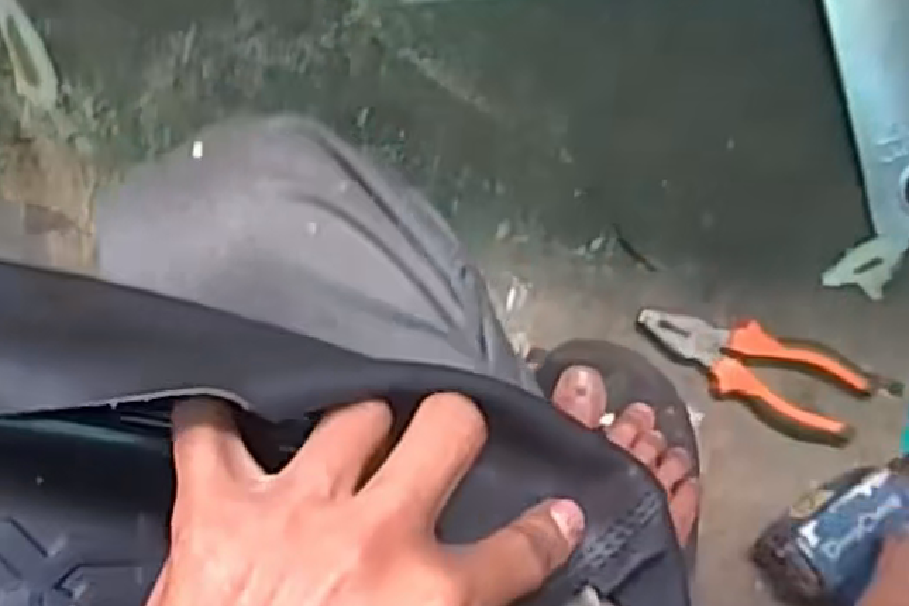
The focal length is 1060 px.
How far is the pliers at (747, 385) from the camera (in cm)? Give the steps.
Opposite edges: (637, 322), (852, 432)
Physical size across the view: about 15.7 cm
Size in pixels = sqrt((852 - 637)^2 + (432 - 322)^2) = 242 px
Depth = focal length * physical size / size in pixels = 1060 * 15.7 / 242 = 68.8 cm
